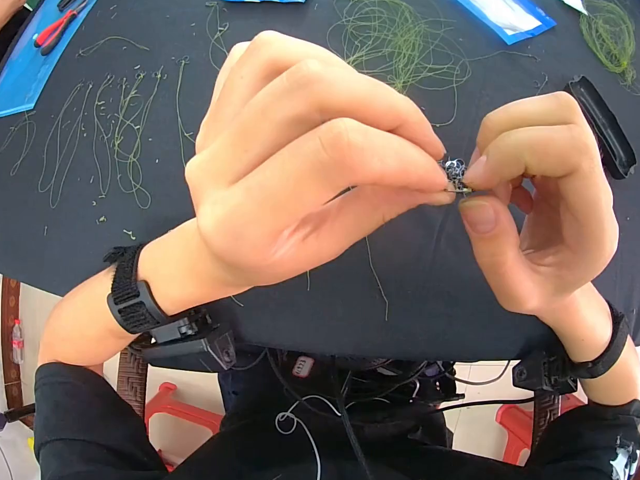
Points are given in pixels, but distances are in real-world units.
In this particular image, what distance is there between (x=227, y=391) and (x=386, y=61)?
52.3 cm

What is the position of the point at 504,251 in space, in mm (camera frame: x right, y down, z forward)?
(64, 4, 97)

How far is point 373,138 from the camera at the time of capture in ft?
0.24

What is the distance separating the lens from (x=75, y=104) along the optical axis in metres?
0.26

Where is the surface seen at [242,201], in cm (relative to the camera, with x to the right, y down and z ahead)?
(-2.0, -1.0, 7.9)

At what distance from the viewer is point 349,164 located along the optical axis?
71mm

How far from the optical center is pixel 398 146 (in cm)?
7.8

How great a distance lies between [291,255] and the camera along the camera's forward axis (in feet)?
0.37

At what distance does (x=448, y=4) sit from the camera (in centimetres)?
25.5

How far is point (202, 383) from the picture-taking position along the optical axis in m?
0.99

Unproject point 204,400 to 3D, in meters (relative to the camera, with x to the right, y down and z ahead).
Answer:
(-0.374, 0.525, 0.895)

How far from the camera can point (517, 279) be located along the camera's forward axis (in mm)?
102

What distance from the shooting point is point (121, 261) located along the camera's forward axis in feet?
0.56
